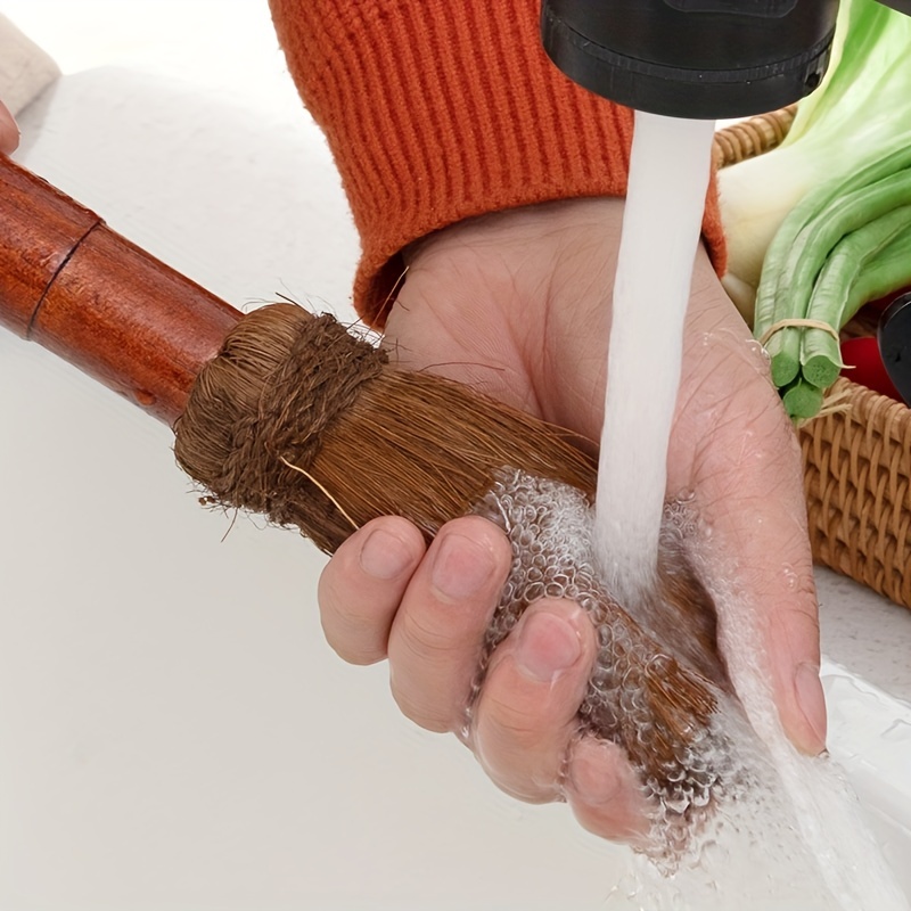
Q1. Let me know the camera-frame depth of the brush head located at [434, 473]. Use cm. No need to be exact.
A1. ~38 cm

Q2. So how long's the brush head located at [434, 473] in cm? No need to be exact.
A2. ~12 cm

